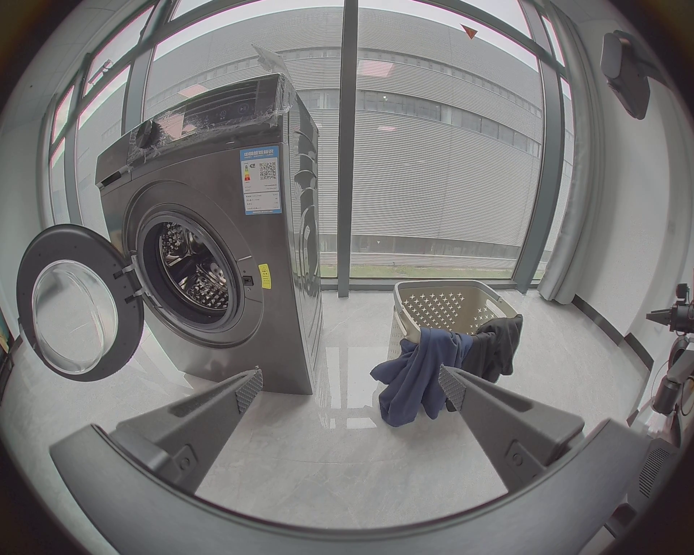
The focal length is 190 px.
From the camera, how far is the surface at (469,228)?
113.4 cm.
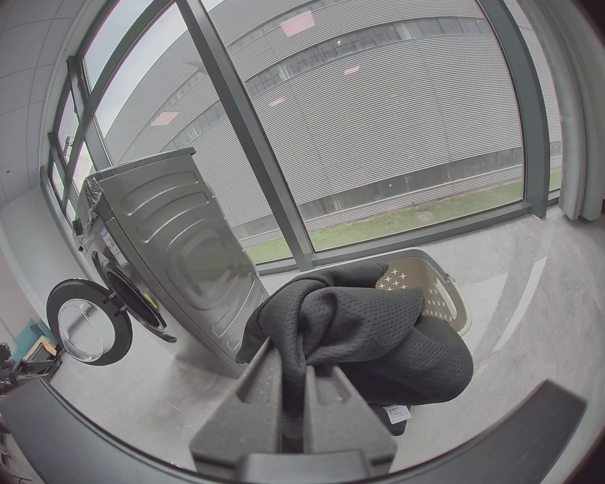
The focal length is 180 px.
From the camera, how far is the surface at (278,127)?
84.5 cm.
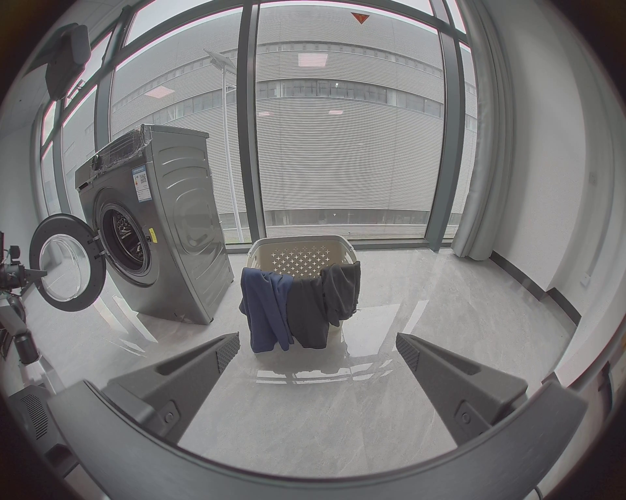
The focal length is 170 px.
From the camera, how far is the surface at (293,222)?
131.2 cm.
